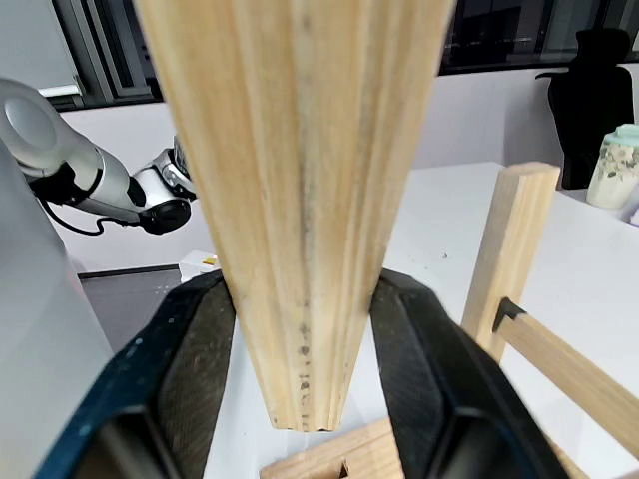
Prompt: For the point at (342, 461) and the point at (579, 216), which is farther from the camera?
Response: point at (579, 216)

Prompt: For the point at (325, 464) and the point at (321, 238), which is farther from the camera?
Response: point at (325, 464)

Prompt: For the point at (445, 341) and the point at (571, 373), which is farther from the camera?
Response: point at (571, 373)

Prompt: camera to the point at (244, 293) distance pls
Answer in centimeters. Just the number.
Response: 8.2

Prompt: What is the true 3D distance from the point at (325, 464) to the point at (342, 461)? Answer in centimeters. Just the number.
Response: 1.4

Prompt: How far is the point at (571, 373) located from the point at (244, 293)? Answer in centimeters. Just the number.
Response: 20.8

